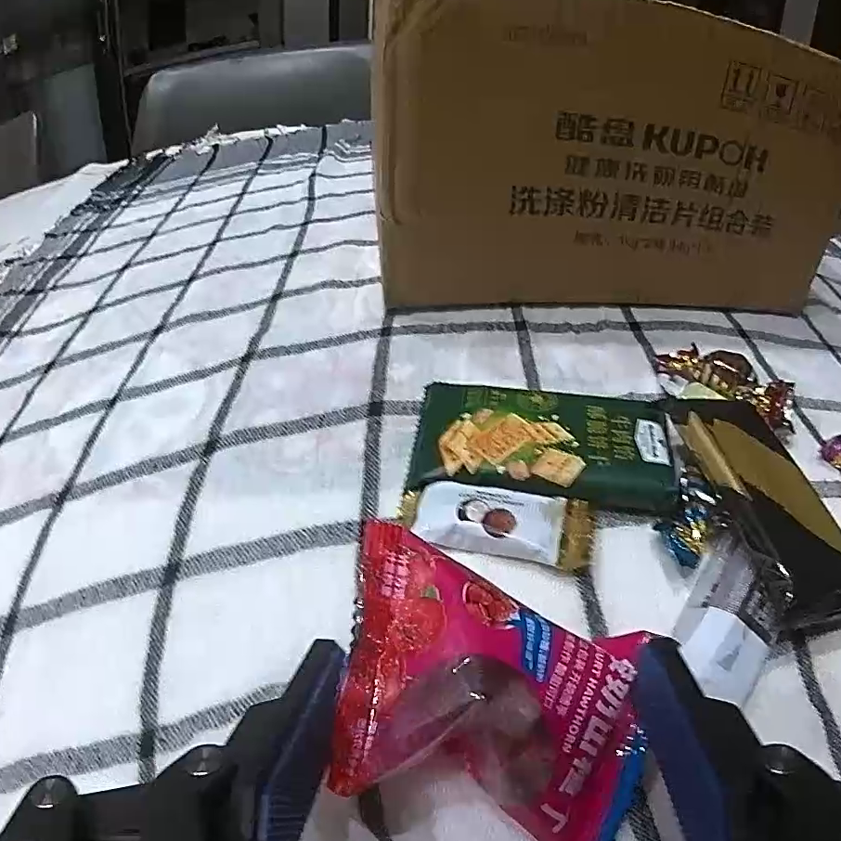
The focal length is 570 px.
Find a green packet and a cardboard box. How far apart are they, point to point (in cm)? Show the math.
Green packet: pixel (562, 445), depth ~ 17.8 cm
Cardboard box: pixel (572, 143), depth ~ 19.4 cm
Offset in the image plane ~ 12.6 cm
Depth offset = 19.4 - 17.8 = 1.6 cm
Straight-line distance = sqrt(offset in the image plane**2 + depth offset**2) = sqrt(12.6**2 + 1.6**2) = 12.7 cm
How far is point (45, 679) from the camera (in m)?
0.121
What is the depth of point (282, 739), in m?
0.081
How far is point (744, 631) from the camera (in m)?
0.133
